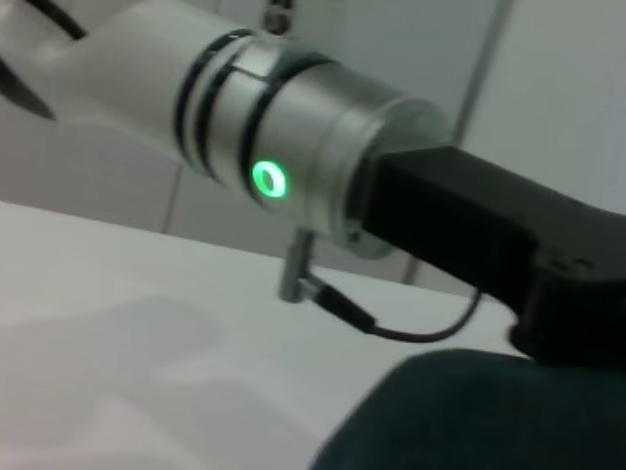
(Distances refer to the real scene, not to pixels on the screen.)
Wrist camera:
- pixel (73, 4) distance from pixel (296, 409): 10.4 inches
- pixel (214, 65) depth (from camera): 15.0 inches
- closer to viewer pixel (552, 167) vs pixel (73, 4): pixel (73, 4)
- how much farther pixel (350, 80) is than pixel (538, 353): 2.8 inches
- distance from pixel (214, 65) to pixel (552, 167): 25.6 inches
